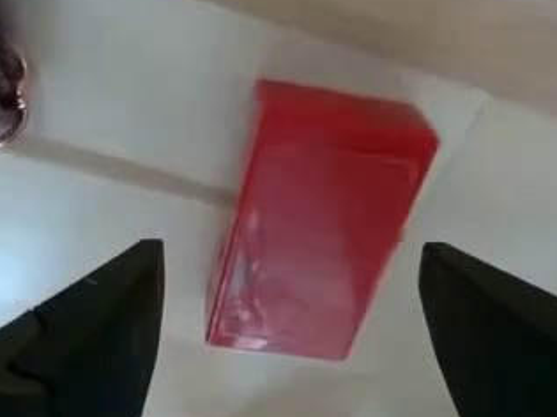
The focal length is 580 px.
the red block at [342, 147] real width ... 3 centimeters
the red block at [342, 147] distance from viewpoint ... 11 centimeters
